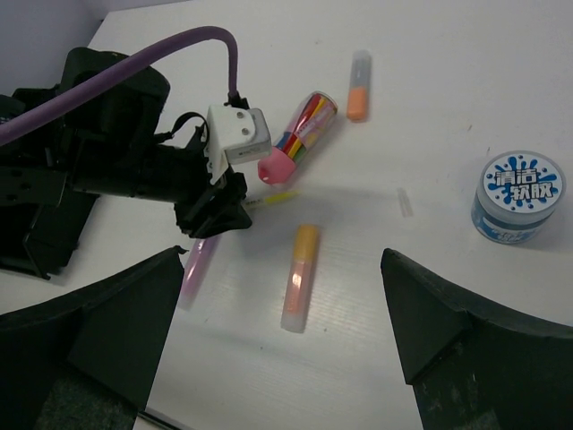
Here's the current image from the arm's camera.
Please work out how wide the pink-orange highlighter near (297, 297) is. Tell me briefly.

Maybe 2.6 cm.

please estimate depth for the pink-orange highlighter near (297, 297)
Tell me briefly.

Depth: 38.1 cm.

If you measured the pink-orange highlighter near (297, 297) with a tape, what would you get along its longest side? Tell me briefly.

I'd put the pink-orange highlighter near (297, 297) at 11.9 cm.

